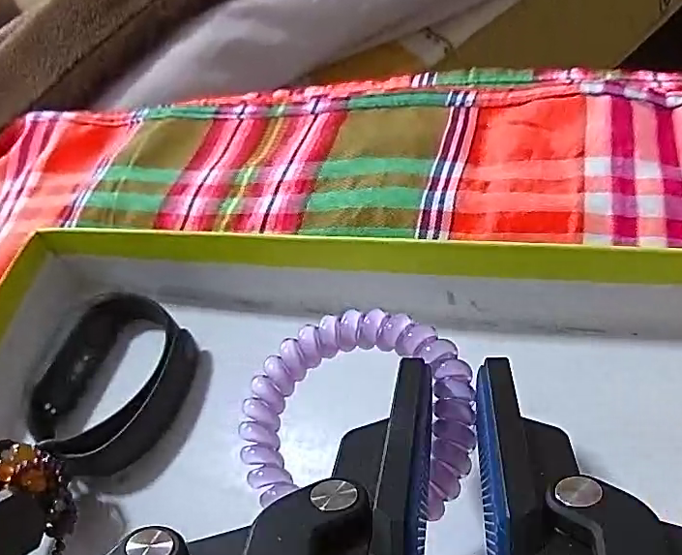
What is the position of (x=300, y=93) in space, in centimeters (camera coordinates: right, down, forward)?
(-2.0, -8.1, 25.7)

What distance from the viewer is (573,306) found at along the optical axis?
144mm

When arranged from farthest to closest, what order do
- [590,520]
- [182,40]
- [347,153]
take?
1. [182,40]
2. [347,153]
3. [590,520]

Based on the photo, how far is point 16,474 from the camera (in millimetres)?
142

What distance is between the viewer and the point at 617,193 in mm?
168

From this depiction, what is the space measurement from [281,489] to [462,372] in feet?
0.155

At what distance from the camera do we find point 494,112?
0.209 metres

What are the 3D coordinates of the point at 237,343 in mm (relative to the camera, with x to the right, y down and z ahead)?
(-33, 21, 185)

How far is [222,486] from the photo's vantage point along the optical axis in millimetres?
158

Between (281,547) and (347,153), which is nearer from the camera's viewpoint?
(281,547)

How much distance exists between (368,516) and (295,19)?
0.386 meters

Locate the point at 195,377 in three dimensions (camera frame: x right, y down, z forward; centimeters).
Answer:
(-4.6, 3.1, 18.2)

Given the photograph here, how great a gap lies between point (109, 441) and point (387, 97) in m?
0.163

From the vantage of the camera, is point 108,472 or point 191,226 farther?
point 191,226

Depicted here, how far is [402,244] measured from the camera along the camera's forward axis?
150 millimetres

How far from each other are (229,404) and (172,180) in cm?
10.8

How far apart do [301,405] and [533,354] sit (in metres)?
0.066

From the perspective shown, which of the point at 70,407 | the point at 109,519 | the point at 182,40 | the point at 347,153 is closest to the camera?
the point at 109,519

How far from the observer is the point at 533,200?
0.177 m

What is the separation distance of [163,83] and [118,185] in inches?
6.89

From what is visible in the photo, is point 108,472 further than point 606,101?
No

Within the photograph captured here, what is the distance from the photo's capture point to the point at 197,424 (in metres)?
0.172

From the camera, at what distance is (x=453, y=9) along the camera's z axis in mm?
445
